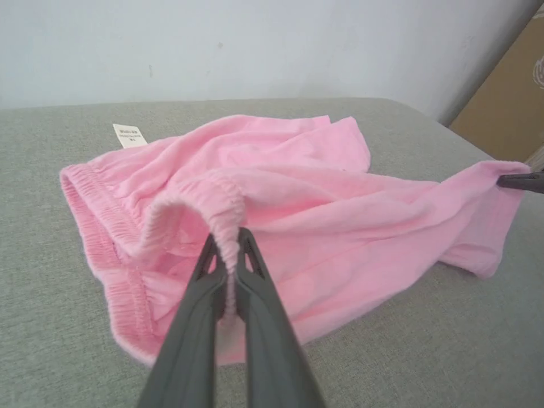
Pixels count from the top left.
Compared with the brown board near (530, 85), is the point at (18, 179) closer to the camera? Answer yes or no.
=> Yes.
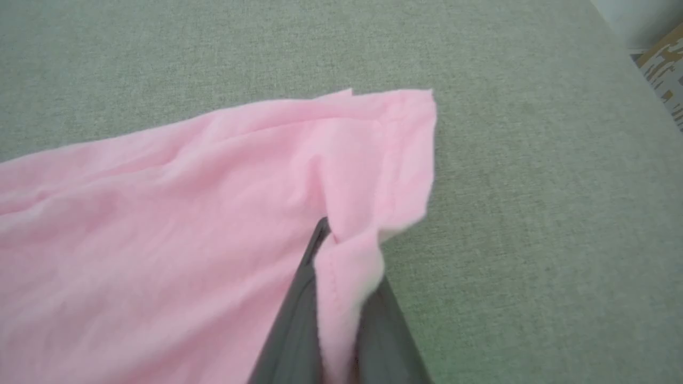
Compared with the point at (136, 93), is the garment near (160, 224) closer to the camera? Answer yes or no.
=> Yes.
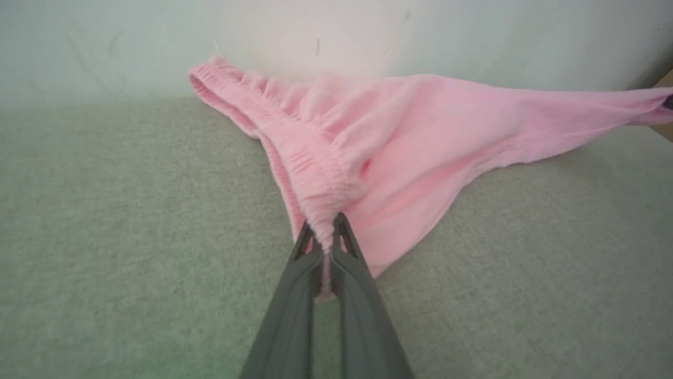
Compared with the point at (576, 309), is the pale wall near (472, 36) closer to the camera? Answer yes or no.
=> No.
